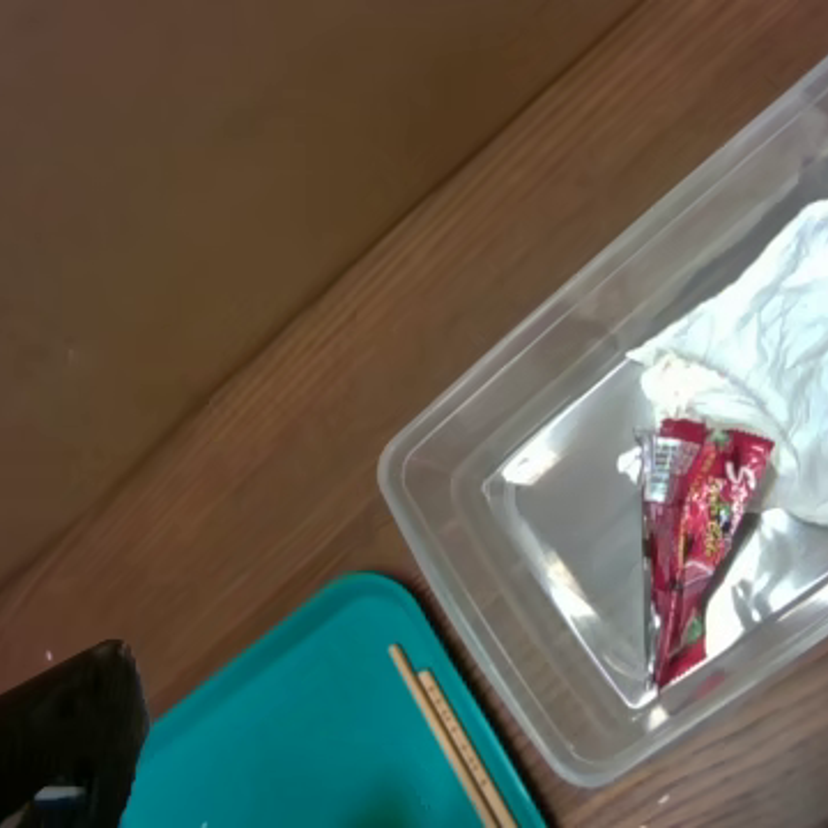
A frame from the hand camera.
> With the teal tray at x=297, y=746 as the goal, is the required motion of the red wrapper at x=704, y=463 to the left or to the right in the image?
Left.
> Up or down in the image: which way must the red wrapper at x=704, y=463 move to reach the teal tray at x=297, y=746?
Down.
